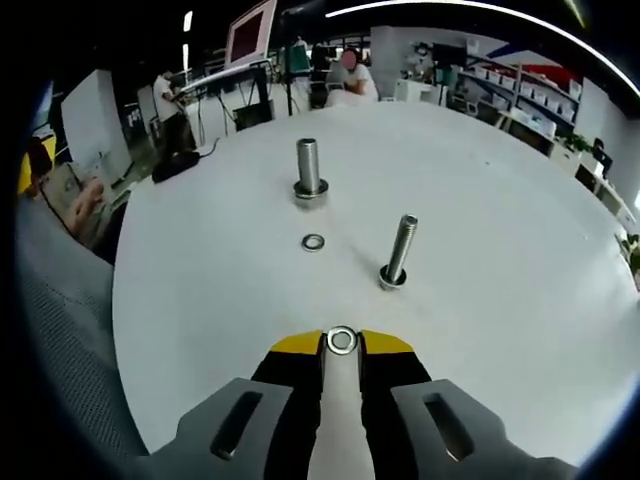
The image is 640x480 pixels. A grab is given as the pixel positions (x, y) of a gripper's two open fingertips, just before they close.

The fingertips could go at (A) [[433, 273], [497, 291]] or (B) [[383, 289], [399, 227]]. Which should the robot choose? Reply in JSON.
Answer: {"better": "B", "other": "misses"}

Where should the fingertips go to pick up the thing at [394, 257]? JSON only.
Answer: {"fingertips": [[361, 247], [433, 268]]}

